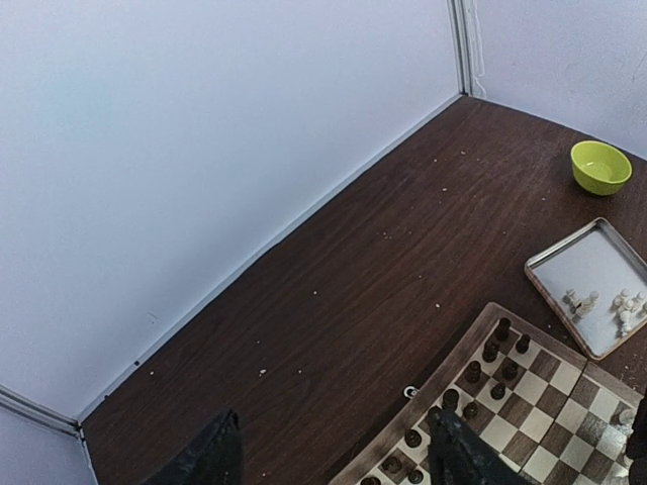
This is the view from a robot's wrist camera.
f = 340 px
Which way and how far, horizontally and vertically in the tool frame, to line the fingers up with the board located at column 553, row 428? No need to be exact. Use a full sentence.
The in-plane displacement from the gripper axis to the board located at column 553, row 428 amounts to 0.22 m to the right and 0.19 m down.
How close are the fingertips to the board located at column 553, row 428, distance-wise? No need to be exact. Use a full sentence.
The gap between the jaw tips and the board located at column 553, row 428 is about 0.31 m.
